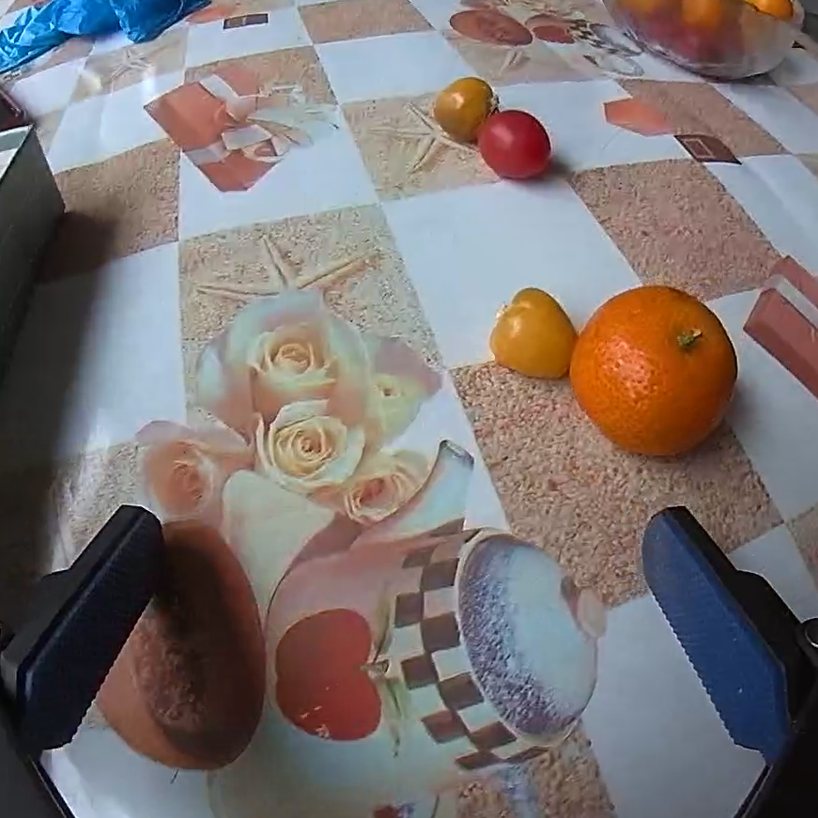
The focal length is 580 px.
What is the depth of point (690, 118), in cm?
22.1
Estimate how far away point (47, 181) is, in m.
0.164
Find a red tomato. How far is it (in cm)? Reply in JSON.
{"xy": [515, 141], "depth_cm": 17.3}
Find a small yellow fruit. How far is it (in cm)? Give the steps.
Location: (530, 335)
Edge pixels: (520, 373), (553, 297)
Span in pixels = √((553 − 520)² + (373 − 297)²) = 83 px
Real span ≈ 1.9 cm
Depth = focal length × real span ÷ span in pixels = 580 × 1.9 ÷ 83 = 13.3 cm
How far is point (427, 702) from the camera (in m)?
0.094
